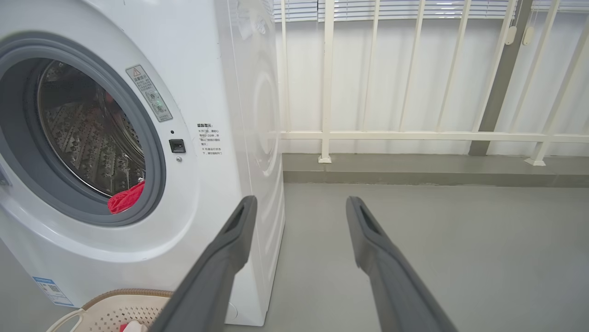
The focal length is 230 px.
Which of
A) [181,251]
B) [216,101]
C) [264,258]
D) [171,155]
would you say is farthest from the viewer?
[264,258]

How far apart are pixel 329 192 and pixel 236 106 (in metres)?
0.889

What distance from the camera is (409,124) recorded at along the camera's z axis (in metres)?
1.255

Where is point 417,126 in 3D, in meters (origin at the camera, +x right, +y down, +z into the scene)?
(0.686, -0.325, 1.251)

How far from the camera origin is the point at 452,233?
2.793 ft

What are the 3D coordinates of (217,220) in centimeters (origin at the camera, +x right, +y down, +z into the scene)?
(-13.6, 6.4, 39.6)

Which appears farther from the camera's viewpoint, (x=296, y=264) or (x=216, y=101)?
(x=296, y=264)

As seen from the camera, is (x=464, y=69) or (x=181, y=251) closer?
(x=181, y=251)

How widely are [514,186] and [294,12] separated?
4.712 feet

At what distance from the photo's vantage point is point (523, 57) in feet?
3.390

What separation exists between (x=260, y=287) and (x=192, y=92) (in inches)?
16.47

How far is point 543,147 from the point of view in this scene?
1146mm

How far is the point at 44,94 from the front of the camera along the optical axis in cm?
43.8

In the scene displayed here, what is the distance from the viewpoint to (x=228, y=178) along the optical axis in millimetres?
356

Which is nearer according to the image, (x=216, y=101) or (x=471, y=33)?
(x=216, y=101)

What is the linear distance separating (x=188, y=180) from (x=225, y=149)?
0.104 m

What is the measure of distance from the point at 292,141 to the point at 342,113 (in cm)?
34.4

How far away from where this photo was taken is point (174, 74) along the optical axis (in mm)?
291

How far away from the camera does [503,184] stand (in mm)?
1138

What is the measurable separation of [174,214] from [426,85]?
4.285 ft

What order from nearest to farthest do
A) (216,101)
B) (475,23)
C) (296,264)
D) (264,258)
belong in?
(216,101) → (264,258) → (296,264) → (475,23)

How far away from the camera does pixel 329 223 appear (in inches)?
36.95

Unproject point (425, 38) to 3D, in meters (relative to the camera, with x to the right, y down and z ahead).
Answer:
(0.642, -0.709, 1.073)
